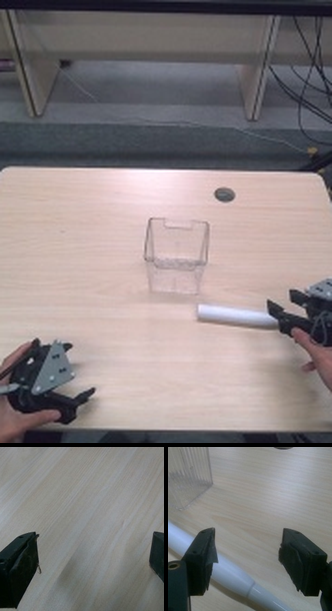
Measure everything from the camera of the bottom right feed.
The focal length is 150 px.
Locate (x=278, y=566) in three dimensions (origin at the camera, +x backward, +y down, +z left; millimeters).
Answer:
(-165, 40, -30)

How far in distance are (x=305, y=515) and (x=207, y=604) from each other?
0.164 m

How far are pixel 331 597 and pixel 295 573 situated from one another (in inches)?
0.78

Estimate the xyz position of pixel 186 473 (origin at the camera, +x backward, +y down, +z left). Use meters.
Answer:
(-0.192, -0.074, 0.085)

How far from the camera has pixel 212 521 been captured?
20.3 centimetres

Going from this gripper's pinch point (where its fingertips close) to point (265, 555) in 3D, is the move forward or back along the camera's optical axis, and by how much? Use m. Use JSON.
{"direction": "forward", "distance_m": 0.060}

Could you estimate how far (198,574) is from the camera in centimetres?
6.6

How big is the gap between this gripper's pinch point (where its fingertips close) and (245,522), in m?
0.091

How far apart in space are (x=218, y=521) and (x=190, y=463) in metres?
0.087

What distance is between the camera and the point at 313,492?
24.2 centimetres

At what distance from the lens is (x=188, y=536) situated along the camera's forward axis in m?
0.163

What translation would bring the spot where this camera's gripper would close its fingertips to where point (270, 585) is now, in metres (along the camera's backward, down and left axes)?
(-0.039, 0.050, -0.023)

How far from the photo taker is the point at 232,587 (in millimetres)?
134

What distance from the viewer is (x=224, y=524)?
199mm

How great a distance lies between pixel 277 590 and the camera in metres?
0.149

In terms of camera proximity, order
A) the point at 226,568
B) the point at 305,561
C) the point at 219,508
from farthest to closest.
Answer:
1. the point at 219,508
2. the point at 226,568
3. the point at 305,561

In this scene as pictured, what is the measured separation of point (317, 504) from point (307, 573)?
0.175 metres

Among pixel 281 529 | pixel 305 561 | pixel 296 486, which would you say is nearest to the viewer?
pixel 305 561

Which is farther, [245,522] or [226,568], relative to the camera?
[245,522]

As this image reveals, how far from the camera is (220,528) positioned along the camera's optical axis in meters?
0.195

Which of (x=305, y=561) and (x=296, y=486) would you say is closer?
(x=305, y=561)

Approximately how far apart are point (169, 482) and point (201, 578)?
156mm

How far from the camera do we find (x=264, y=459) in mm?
307

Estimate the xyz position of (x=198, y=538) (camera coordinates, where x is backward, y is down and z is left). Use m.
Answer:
(-0.082, 0.006, 0.029)

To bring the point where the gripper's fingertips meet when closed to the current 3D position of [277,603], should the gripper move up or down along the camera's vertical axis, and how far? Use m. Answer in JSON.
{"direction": "down", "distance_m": 0.056}

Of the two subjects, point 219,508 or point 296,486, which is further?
point 296,486

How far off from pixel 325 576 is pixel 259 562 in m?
0.098
